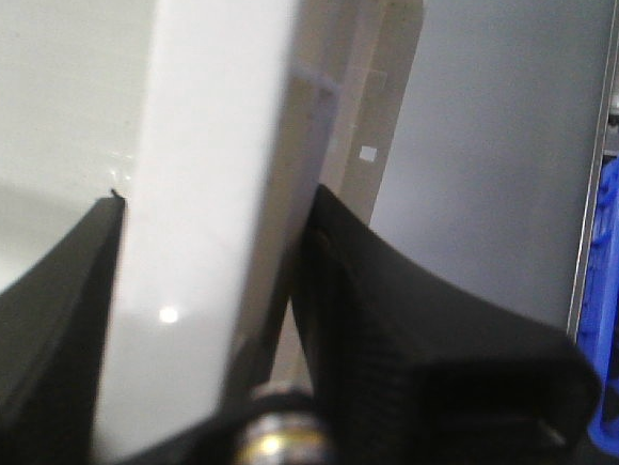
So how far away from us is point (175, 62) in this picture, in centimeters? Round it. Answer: 7 cm, roughly.
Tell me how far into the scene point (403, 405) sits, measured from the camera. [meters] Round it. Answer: Maybe 0.06 m.
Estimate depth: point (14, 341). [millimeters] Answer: 68 mm from the camera.
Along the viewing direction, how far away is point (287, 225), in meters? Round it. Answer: 0.09 m, roughly.
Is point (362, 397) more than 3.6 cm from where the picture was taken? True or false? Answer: true
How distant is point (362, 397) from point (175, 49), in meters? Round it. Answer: It's about 0.06 m.
